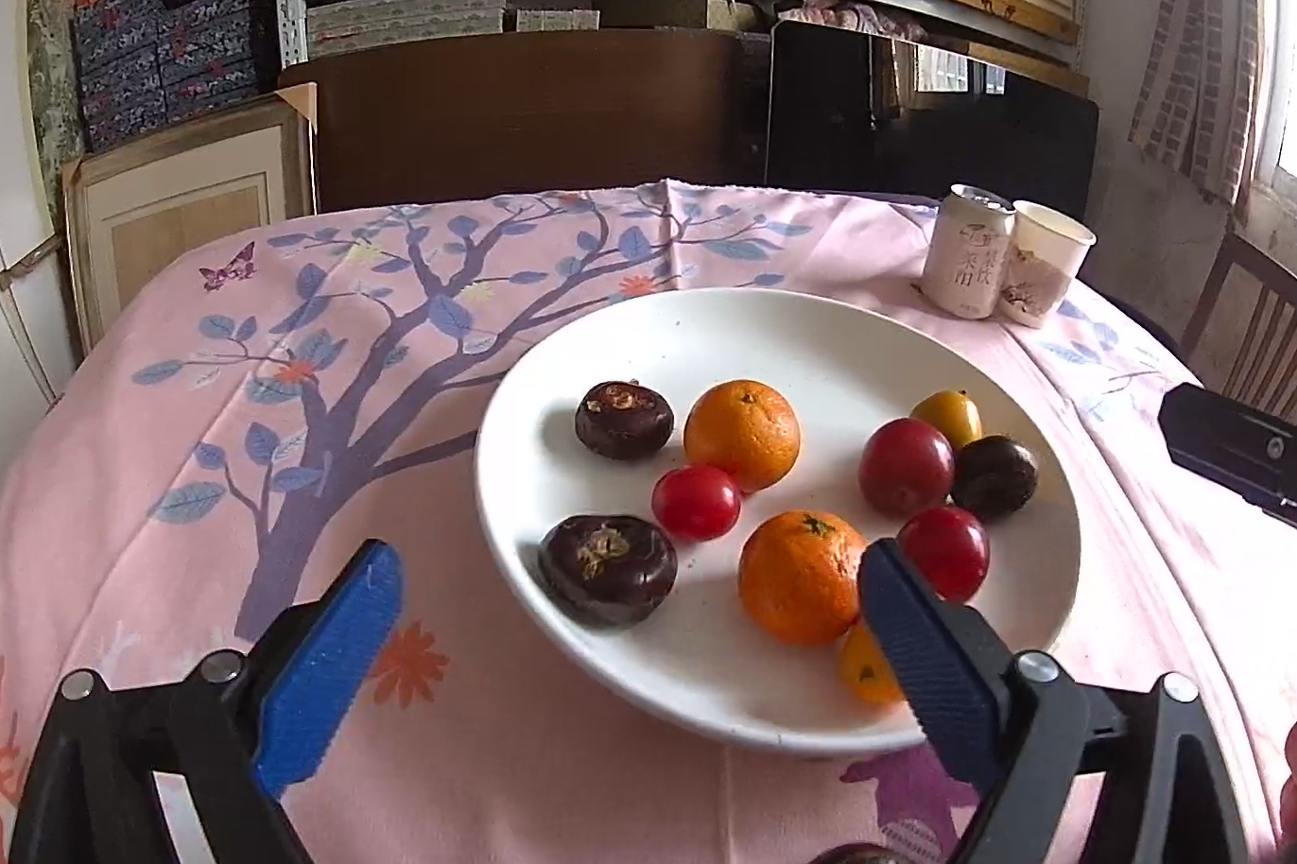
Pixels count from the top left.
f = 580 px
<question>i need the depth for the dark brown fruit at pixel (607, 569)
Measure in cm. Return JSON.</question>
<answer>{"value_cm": 17.7}</answer>
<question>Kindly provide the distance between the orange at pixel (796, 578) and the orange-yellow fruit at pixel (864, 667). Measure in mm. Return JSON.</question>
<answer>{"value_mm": 35}</answer>
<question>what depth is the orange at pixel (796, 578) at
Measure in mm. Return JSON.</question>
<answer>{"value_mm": 162}</answer>
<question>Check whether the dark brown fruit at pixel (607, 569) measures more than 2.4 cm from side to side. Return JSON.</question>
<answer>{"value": true}</answer>
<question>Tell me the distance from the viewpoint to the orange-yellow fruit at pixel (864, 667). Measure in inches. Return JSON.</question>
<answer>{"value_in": 5.7}</answer>
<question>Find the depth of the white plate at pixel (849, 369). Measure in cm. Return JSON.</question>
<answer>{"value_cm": 30.5}</answer>
